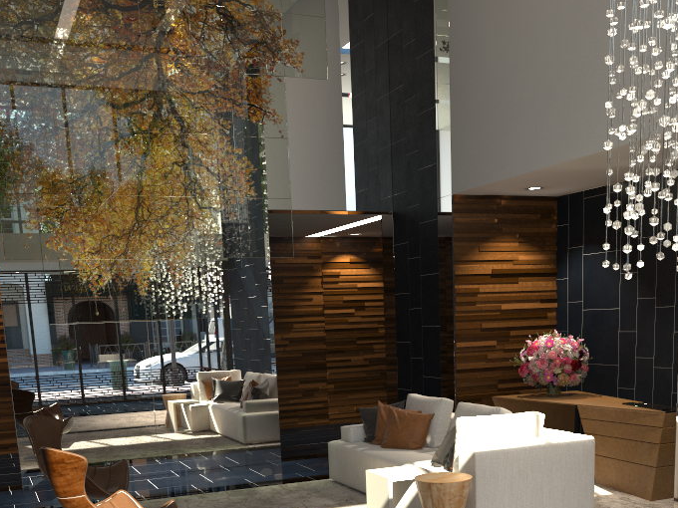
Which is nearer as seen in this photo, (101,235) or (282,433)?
(101,235)

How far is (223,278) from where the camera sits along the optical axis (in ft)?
31.6

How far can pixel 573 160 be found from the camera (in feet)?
24.6

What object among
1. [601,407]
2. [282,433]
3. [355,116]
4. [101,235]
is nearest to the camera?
[601,407]

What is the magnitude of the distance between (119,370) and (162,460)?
3.51 ft

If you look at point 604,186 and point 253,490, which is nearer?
point 253,490

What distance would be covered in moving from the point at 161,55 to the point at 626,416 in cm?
532

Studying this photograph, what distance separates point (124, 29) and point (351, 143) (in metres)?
2.83

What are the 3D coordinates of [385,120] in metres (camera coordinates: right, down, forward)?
(0.53, -1.46, 10.53)

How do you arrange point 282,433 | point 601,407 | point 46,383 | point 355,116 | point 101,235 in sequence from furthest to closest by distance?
point 282,433, point 355,116, point 46,383, point 101,235, point 601,407

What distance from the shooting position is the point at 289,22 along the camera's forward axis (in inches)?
361

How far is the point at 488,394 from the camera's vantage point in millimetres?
9198

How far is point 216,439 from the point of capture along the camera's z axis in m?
9.43

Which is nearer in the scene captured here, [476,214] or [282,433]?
[476,214]

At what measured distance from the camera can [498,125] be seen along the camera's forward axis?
8.47 meters

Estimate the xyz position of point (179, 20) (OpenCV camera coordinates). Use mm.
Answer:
(-1448, -2046, 8757)

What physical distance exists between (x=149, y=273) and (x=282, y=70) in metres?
2.38

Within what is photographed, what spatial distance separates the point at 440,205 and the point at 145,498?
429 centimetres

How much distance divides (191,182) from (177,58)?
1.09 metres

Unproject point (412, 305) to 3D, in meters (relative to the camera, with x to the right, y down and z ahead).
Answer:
(0.84, 0.58, 10.02)

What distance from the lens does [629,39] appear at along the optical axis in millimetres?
6882

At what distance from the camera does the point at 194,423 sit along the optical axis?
9.36 m

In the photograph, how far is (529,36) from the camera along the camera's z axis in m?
8.06
